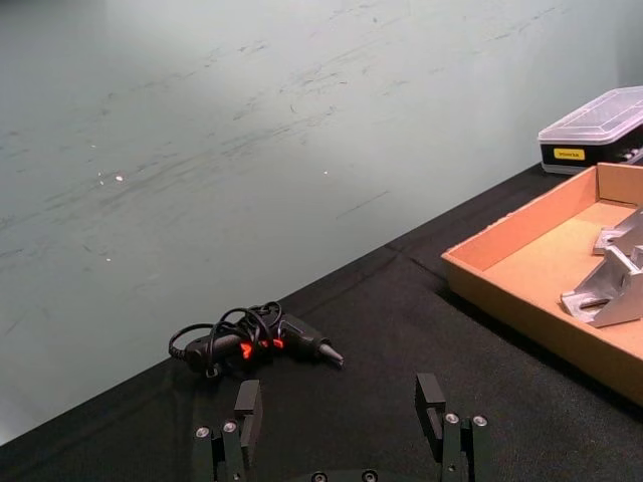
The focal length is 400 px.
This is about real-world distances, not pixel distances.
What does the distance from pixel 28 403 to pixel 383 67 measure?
864 millimetres

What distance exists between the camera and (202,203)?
680 millimetres

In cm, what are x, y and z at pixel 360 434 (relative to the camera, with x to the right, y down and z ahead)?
(2.5, 13.7, 27.0)

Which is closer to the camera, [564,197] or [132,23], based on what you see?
[564,197]

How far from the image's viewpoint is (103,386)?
72.4 cm

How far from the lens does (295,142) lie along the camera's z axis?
2.288 ft

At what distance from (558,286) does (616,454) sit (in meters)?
0.142

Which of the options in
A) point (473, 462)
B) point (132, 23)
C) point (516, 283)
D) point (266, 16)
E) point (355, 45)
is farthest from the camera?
point (355, 45)

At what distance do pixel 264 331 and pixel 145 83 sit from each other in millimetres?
456

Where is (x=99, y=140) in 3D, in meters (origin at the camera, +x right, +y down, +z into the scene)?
(-0.344, -0.146, 0.605)

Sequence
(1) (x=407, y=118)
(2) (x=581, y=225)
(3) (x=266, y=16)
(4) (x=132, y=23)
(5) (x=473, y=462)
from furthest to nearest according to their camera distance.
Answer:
(1) (x=407, y=118) > (3) (x=266, y=16) > (4) (x=132, y=23) > (2) (x=581, y=225) > (5) (x=473, y=462)

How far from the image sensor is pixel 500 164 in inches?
33.52

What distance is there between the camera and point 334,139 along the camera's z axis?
717mm

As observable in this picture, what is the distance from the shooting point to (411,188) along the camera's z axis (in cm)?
79.8

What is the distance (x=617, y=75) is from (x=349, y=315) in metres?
0.911

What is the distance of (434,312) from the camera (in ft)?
1.155

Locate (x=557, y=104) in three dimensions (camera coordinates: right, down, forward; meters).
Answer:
(0.507, -0.283, 0.851)

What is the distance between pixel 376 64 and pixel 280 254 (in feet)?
1.263

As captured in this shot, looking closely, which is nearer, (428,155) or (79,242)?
(79,242)

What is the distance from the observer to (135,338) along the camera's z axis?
28.15 inches

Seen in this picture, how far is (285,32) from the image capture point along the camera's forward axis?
63.8 cm

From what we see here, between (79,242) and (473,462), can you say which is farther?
(79,242)

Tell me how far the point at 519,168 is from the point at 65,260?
2.974 feet
